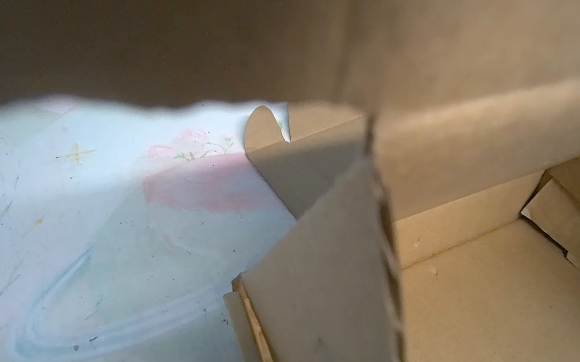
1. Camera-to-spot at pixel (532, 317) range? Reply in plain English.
Close to 8.4 in.
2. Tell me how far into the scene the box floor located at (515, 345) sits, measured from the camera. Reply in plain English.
7.8 in.
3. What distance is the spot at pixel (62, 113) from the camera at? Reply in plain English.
The camera is 14.0 in from the spot at pixel (62, 113).
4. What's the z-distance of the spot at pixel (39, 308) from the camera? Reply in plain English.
8.4 in.
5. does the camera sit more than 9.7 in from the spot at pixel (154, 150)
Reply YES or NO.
YES
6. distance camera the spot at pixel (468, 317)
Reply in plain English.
Its depth is about 8.4 in.
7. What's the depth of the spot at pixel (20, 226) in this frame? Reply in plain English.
Roughly 10.1 in from the viewpoint.
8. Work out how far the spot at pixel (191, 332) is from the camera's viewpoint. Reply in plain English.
Maybe 8.0 in.
